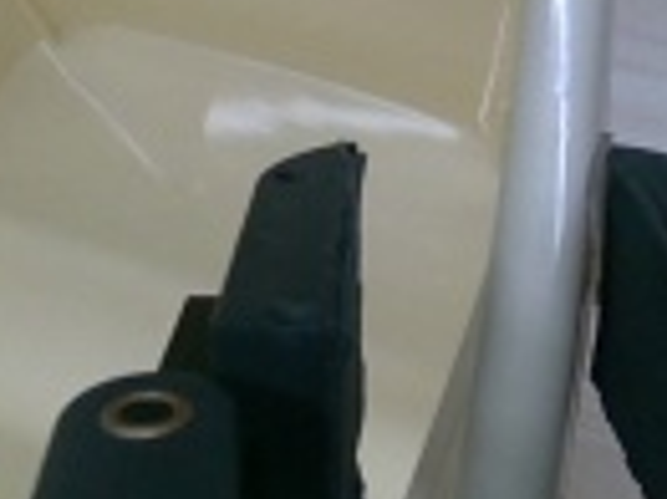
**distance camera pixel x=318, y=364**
Somewhere near 0.076 m.

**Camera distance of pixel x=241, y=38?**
The depth is 0.281 m.

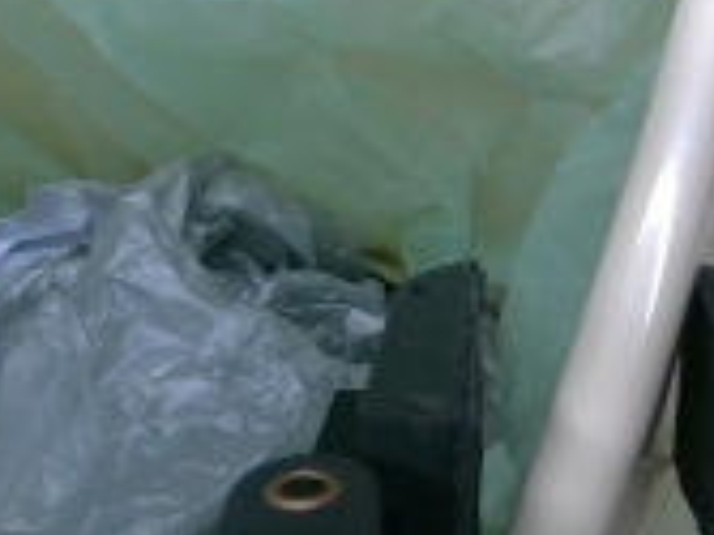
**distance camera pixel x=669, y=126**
Somewhere near 0.086 m.

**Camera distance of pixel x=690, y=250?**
The depth is 0.081 m.

